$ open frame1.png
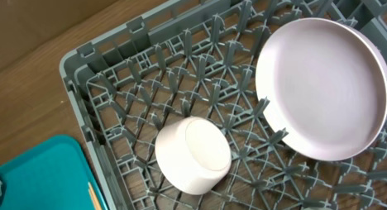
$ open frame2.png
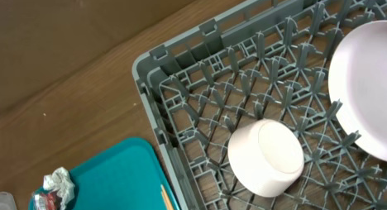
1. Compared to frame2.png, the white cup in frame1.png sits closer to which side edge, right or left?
Left
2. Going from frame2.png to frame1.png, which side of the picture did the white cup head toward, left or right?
Left
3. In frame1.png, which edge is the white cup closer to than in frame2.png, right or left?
Left
